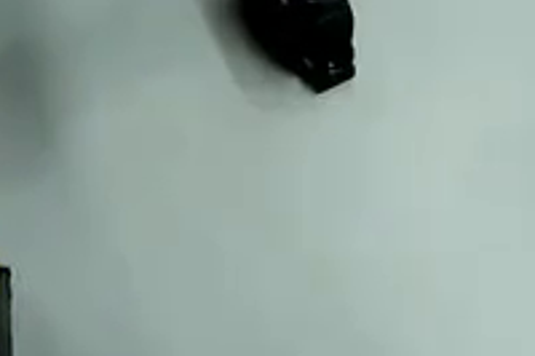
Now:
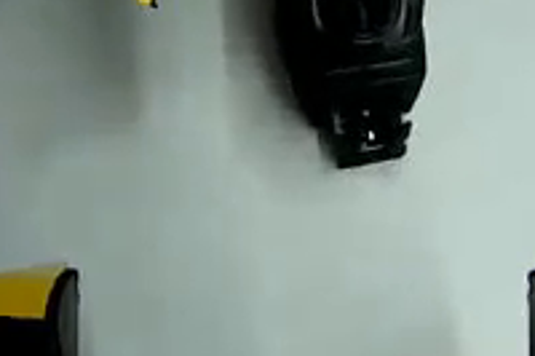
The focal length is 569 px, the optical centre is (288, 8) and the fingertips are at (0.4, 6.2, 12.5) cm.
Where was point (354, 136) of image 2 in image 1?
[321, 67]
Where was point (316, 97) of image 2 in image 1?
[288, 56]
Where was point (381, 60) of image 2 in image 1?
[323, 15]
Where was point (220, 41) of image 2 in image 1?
[213, 41]
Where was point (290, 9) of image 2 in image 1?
[255, 4]
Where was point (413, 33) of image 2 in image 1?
out of view
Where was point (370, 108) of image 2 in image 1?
[327, 48]
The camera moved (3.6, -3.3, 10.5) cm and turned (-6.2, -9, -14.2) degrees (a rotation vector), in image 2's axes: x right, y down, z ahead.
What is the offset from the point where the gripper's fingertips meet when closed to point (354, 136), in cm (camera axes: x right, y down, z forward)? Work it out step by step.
Same point in image 1: (321, 67)
Lens distortion: small
Corrected for the turn = (321, 67) rotated by (6.2, 9, 14.2) degrees = (403, 24)
Disparity in y = 24 - 136 = -112 px
Pixels from centre = 24 - 8 = 16 px
Depth = (focal length × move down - pixels from centre × move ahead) / disparity = (569 × (-3.3) - 16 × 10.5) / (-112) = (-1877.7 - 168) / (-112) = -2045.7 / (-112) = 18.3 cm
Right of the camera = (x - centre x) × depth / focal length = (354 - 288) × 18.3 / 569 = 2.1 cm
Down from the camera = (y - centre y) × depth / focal length = (136 - 8) × 18.3 / 569 = 4.1 cm
Offset = (right, down, depth) - fingertips = (2.1, 4.1, 18.3) - (0.4, 6.2, 12.5) = (1.7, -2.1, 5.8) cm
Would closing now pinch that exact spot? no
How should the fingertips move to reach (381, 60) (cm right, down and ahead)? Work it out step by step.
Same point in image 1: (323, 15)
Lens distortion: small
Corrected for the turn = (323, 15) rotated by (6.2, 9, 14.2) degrees = (419, -27)
Disparity in y = -27 - 60 = -87 px
Pixels from centre = -27 - 8 = -35 px
Depth = (focal length × move down - pixels from centre × move ahead) / disparity = (569 × (-3.3) - (-35) × 10.5) / (-87) = (-1877.7 - (-367.5)) / (-87) = -1510.2 / (-87) = 17.4 cm
Right of the camera = (x - centre x) × depth / focal length = (381 - 288) × 17.4 / 569 = 2.8 cm
Down from the camera = (y - centre y) × depth / focal length = (60 - 8) × 17.4 / 569 = 1.6 cm
Offset = (right, down, depth) - fingertips = (2.8, 1.6, 17.4) - (0.4, 6.2, 12.5) = (2.4, -4.6, 4.9) cm
Would closing now pinch that exact spot? no
